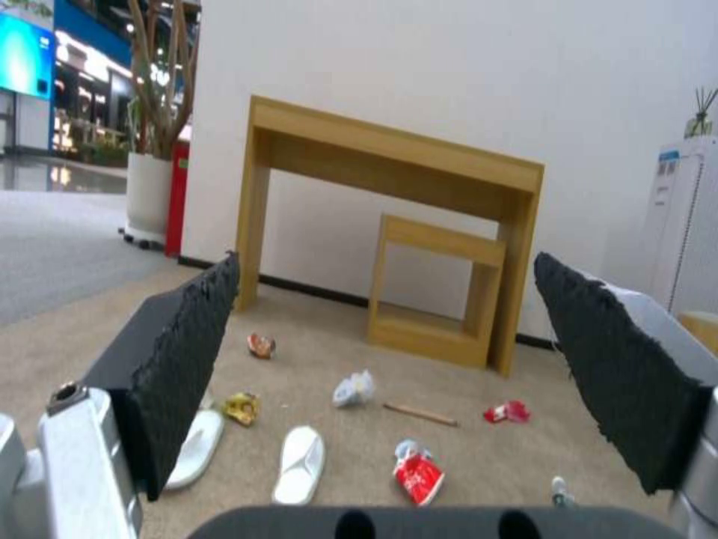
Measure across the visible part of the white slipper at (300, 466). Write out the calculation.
True span ≈ 9.5 cm
Edges: (280, 462), (321, 471)
Span in the image = √((321 − 280)² + (471 − 462)²) = 42 px
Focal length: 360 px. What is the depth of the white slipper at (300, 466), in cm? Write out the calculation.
Depth = focal length × true span ÷ span in the image = 360 × 9.5 ÷ 42 = 81.4 cm
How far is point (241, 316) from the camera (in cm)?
165.5
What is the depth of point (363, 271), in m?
2.239
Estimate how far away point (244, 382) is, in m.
1.147
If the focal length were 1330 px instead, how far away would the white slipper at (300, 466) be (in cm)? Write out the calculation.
Depth = focal length × true span ÷ span in the image = 1330 × 9.5 ÷ 42 = 300.8 cm
